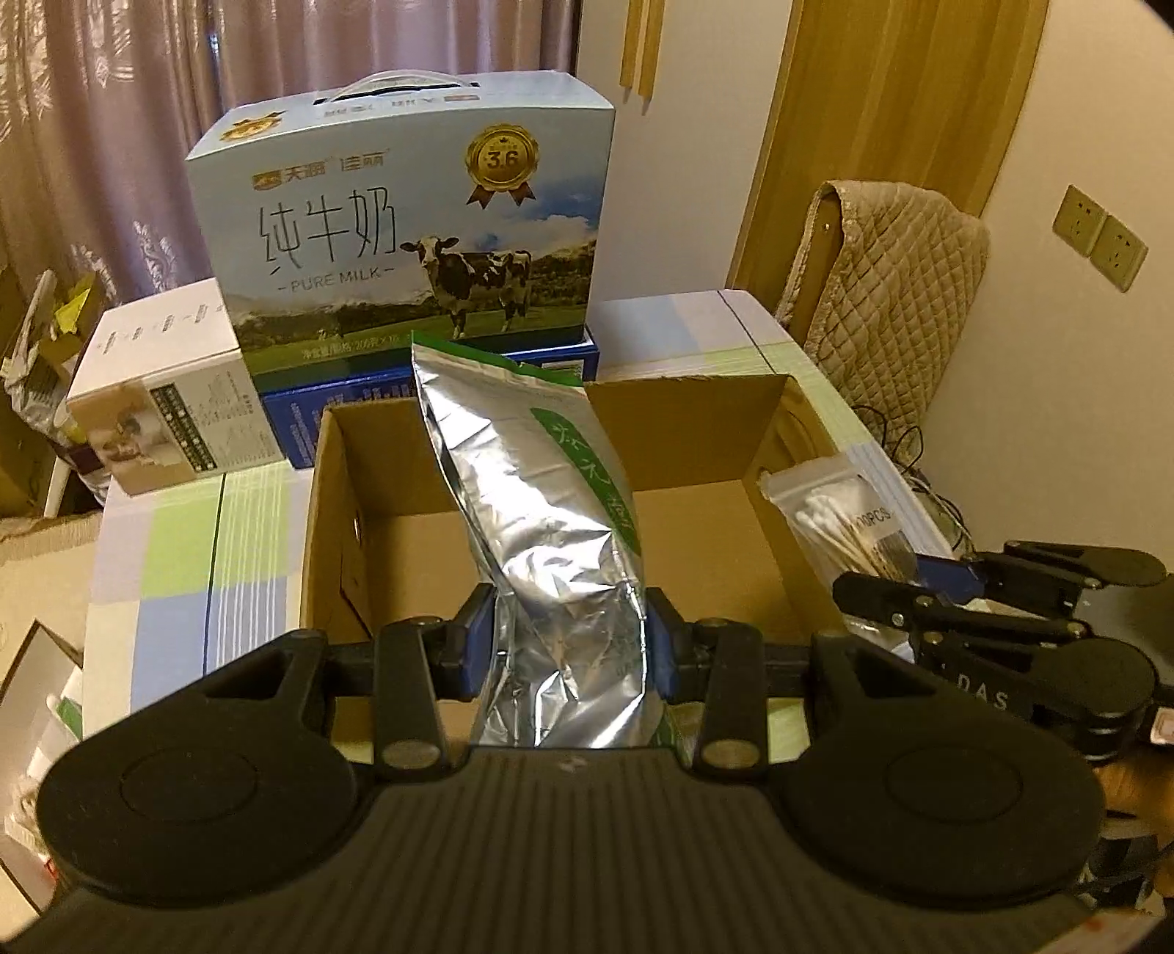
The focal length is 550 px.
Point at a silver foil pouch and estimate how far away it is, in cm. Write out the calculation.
Location: (544, 529)
Opposite edges: (475, 553), (635, 526)
Apparent span = √((635 - 475)² + (553 - 526)²) = 162 px
Real span ≈ 4.1 cm
Distance from the camera = focal length × real span / apparent span = 550 × 4.1 / 162 = 13.9 cm
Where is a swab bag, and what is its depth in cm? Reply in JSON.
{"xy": [844, 525], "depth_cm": 21.1}
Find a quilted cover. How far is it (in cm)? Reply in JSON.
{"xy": [881, 294], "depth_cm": 67.3}
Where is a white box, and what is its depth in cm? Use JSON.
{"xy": [162, 397], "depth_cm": 34.8}
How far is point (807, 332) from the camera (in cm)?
71.5
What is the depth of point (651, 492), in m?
0.465
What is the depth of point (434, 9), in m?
0.876
